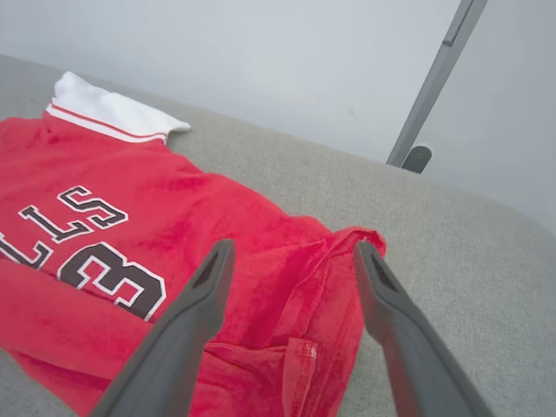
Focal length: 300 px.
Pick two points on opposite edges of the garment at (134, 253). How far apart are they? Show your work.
Real span ≈ 20.2 cm
Endpoints: (56, 394), (187, 160)
Span in the image = sqrt((187 - 56)^2 + (394 - 160)^2) = 268 px
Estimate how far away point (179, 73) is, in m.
0.588
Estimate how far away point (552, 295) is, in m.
0.313
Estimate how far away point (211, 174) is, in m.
0.297
